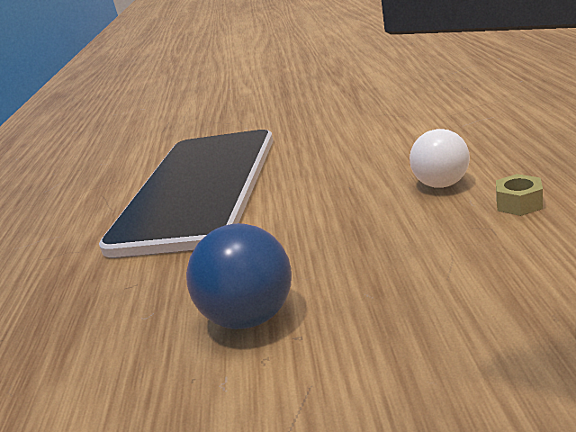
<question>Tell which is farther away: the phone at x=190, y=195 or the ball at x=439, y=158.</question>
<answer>The phone.</answer>
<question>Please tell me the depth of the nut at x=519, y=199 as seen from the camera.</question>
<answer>11 inches.</answer>
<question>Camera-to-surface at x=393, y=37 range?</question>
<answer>24 inches.</answer>
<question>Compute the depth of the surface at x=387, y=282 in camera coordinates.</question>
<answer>10 inches.</answer>
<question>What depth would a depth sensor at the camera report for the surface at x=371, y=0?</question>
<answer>33 inches.</answer>
